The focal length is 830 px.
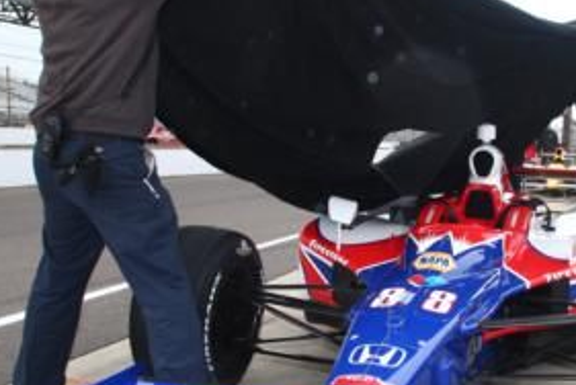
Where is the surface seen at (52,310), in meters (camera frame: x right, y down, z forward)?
(-0.92, 0.47, 3.47)

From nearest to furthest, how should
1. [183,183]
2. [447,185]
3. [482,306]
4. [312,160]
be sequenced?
[482,306] → [312,160] → [447,185] → [183,183]

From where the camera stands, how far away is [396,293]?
300 centimetres

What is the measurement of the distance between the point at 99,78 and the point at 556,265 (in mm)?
2139

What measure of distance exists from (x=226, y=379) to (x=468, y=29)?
196cm

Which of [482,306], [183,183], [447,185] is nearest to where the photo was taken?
[482,306]

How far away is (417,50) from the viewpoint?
152 inches

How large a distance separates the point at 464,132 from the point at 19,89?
123ft

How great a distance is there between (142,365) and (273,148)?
1217mm

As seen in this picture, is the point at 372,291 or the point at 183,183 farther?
the point at 183,183

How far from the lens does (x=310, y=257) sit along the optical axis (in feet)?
13.9

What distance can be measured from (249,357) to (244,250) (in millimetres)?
501

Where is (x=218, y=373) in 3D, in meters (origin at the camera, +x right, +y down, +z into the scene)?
(-0.29, 0.77, 3.59)

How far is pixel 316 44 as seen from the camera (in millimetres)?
3596

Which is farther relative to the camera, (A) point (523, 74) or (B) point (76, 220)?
(A) point (523, 74)

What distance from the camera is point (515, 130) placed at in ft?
16.3

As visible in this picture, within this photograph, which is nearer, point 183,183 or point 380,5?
point 380,5

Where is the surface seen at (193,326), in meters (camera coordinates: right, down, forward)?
(-0.33, 0.48, 3.03)

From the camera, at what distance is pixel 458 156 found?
4633 mm

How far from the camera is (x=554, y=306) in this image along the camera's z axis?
386 cm

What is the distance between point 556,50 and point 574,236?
1206 mm

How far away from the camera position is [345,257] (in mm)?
4118

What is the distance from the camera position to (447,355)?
9.29ft
